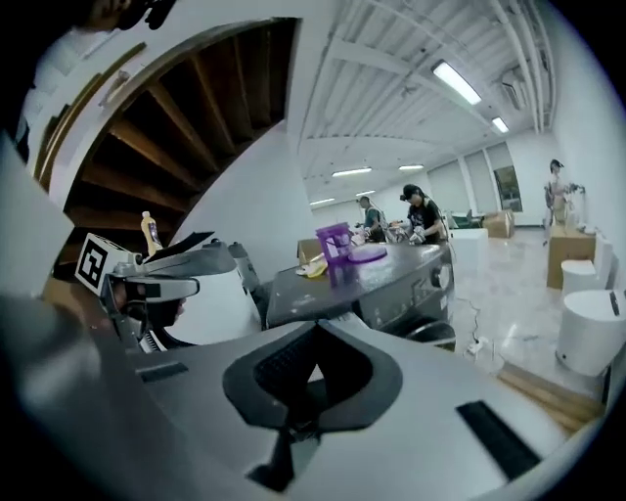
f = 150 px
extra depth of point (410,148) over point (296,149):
111 centimeters
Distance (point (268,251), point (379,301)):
150 centimeters
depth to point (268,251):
164 centimeters
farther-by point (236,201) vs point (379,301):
116 centimeters
